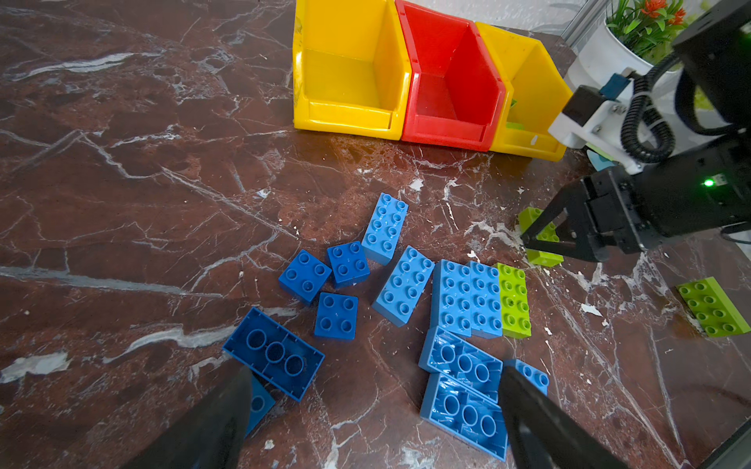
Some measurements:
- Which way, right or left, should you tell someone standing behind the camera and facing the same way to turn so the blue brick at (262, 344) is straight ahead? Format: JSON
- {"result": "left"}
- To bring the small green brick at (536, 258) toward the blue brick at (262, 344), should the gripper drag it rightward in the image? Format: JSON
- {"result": "no"}
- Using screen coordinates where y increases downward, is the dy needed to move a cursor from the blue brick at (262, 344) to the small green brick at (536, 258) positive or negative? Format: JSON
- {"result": "negative"}
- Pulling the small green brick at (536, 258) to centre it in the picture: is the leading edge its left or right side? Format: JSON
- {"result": "left"}
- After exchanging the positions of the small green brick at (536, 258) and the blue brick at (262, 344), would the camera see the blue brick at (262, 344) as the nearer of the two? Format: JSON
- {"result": "no"}
